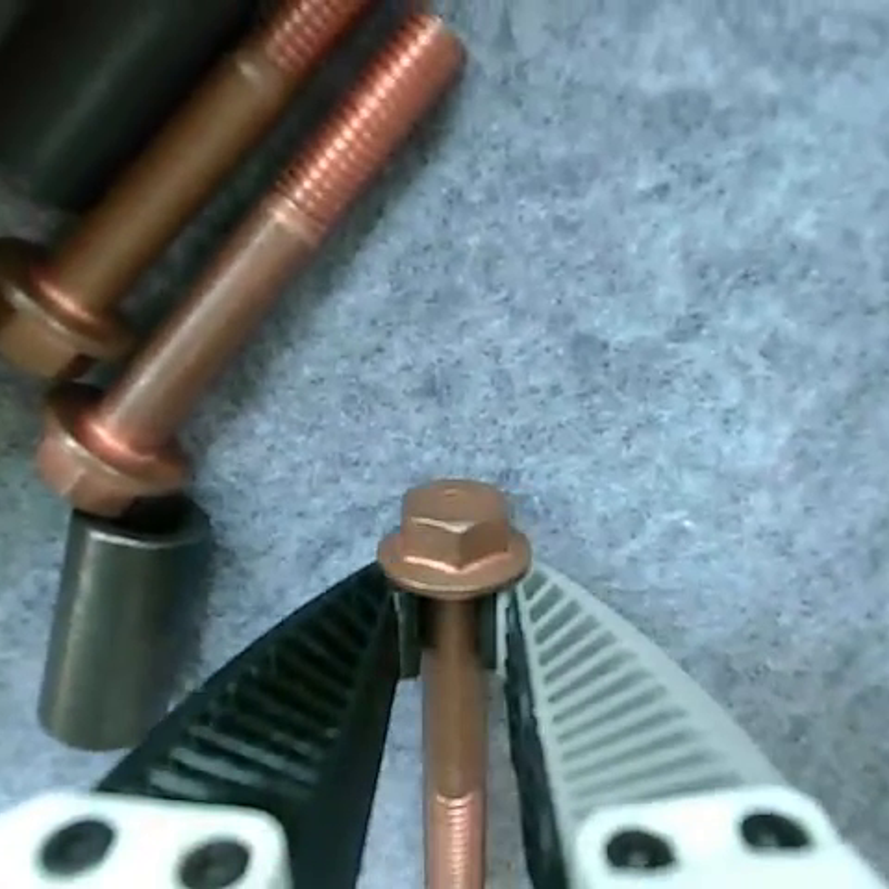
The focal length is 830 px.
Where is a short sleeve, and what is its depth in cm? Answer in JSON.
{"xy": [119, 623], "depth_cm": 10.7}
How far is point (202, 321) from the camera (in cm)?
10.0
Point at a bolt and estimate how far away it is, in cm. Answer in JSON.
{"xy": [454, 741], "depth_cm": 11.8}
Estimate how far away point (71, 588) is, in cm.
10.6
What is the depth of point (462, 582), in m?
0.106
